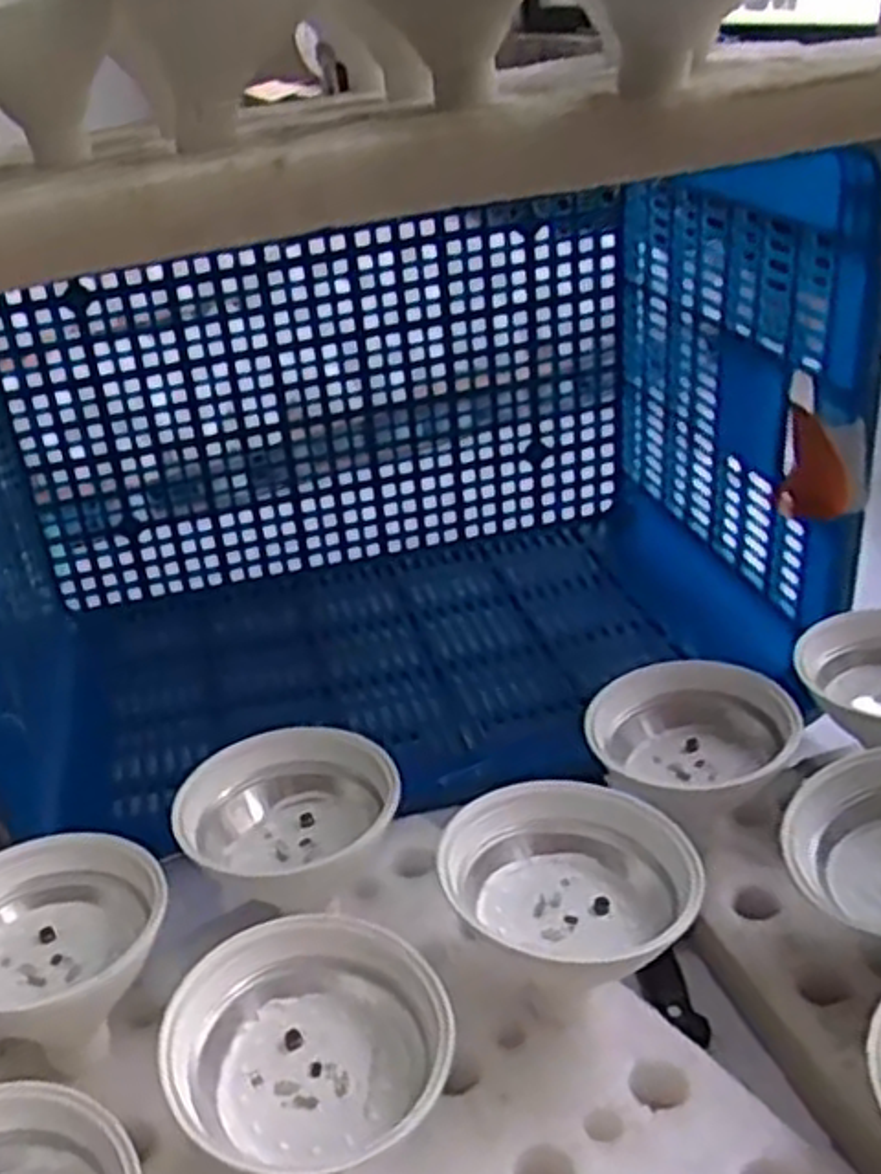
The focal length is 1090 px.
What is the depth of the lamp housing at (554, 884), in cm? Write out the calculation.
Endpoints: (437, 874), (705, 874)
Actual size ≈ 12.3 cm
Size in pixels = 705 − 437 = 268 px
Distance = focal length × actual size ÷ size in pixels = 1090 × 12.3 ÷ 268 = 50.0 cm
